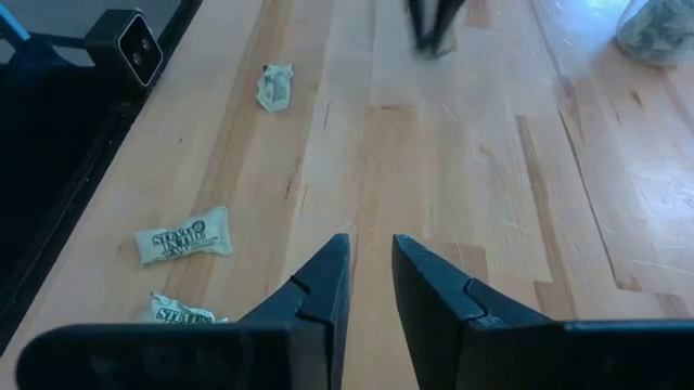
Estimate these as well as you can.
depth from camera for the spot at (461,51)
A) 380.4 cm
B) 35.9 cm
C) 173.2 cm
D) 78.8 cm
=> B
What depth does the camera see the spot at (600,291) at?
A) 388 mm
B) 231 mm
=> B
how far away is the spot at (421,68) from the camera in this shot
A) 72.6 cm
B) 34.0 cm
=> B
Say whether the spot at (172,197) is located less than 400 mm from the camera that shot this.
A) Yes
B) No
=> A
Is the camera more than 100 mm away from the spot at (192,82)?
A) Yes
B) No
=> A
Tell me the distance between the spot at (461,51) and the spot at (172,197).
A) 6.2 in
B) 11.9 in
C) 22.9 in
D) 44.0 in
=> B
